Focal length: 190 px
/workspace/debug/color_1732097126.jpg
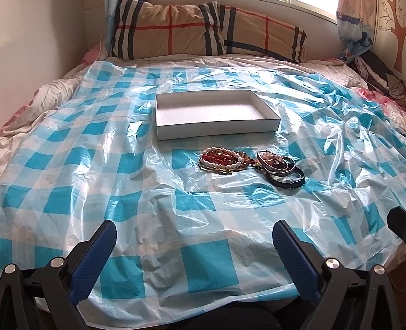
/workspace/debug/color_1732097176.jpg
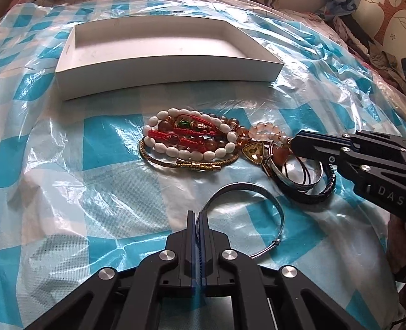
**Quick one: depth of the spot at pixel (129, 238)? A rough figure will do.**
Around 107 mm.

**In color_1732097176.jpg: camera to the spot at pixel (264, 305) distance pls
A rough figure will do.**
Around 50 mm.

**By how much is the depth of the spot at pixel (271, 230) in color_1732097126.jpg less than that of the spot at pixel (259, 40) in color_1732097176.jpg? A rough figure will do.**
116 mm.

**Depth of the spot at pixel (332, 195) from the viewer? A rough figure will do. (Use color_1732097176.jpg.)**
Around 169 mm.

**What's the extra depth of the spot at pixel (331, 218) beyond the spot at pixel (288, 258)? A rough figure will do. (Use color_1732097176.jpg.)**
Around 31 mm.

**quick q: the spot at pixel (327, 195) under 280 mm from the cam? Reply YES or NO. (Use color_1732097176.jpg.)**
YES.

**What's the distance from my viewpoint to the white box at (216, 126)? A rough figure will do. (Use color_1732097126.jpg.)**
Around 409 mm.

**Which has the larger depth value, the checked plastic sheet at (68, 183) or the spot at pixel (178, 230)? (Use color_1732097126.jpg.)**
The checked plastic sheet at (68, 183).

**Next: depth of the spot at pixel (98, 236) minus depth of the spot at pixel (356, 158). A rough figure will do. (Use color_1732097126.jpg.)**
Around -275 mm.

